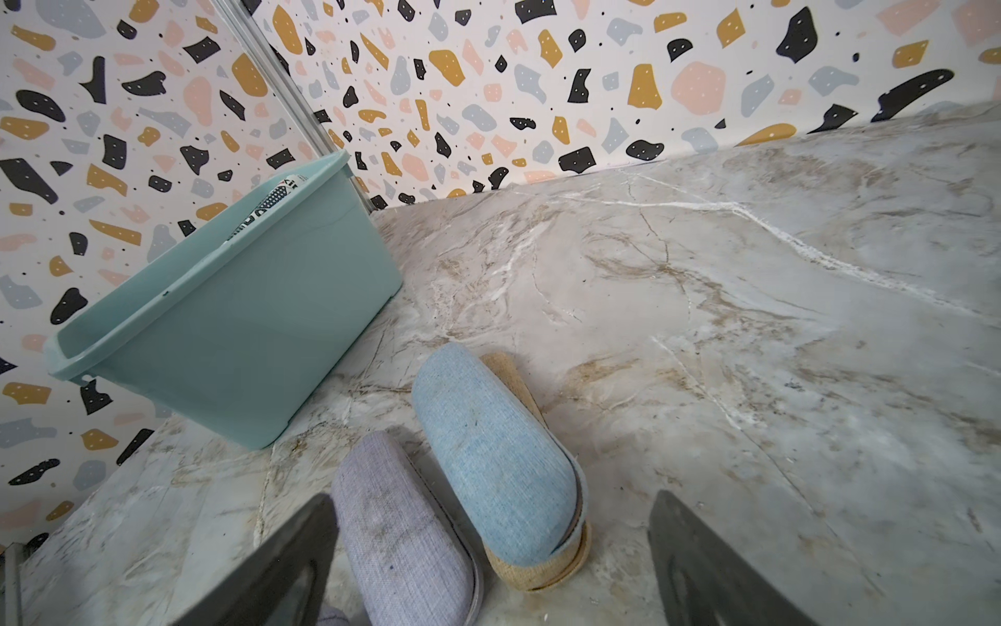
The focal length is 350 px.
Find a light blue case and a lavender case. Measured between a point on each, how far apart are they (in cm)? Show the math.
Light blue case: pixel (492, 450), depth: about 19.5 cm
Lavender case: pixel (400, 541), depth: about 21.2 cm
Offset in the image plane: about 8.0 cm
Depth offset = 21.2 - 19.5 = 1.7 cm
Distance = sqrt(offset in the image plane^2 + depth offset^2) = sqrt(8.0^2 + 1.7^2) = 8.2 cm
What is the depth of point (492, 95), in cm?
54.1
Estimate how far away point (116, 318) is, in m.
0.410
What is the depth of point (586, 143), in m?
0.527
